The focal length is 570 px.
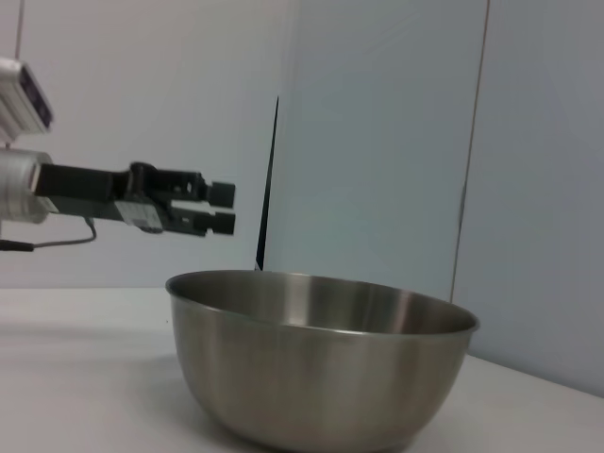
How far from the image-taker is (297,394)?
325 millimetres

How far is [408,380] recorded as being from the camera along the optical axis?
0.34 metres

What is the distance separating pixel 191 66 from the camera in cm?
88.5

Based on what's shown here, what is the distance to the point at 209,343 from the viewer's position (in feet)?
1.11

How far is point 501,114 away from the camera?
684 mm

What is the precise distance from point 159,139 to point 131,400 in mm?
530

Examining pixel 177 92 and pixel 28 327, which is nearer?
pixel 28 327

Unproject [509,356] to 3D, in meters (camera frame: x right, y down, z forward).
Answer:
(0.234, 0.150, 0.671)

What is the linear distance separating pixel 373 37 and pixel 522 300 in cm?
43.9

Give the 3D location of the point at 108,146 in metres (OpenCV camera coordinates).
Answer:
(-0.284, -0.115, 0.815)

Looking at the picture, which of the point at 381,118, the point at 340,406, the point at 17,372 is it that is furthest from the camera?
the point at 381,118

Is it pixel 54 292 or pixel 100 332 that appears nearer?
pixel 100 332

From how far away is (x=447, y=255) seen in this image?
737 mm

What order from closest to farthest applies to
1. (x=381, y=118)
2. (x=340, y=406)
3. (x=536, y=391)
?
1. (x=340, y=406)
2. (x=536, y=391)
3. (x=381, y=118)

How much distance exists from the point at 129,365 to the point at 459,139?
477 mm

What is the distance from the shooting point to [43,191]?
0.47m

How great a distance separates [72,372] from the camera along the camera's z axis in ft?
1.50

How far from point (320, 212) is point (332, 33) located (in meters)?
0.29

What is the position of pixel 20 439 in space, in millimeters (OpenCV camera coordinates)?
(-166, 122, 331)

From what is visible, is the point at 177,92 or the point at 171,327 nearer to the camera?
the point at 171,327

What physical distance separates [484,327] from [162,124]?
541 mm

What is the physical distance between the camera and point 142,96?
33.05 inches

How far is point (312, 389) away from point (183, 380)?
18.2 centimetres
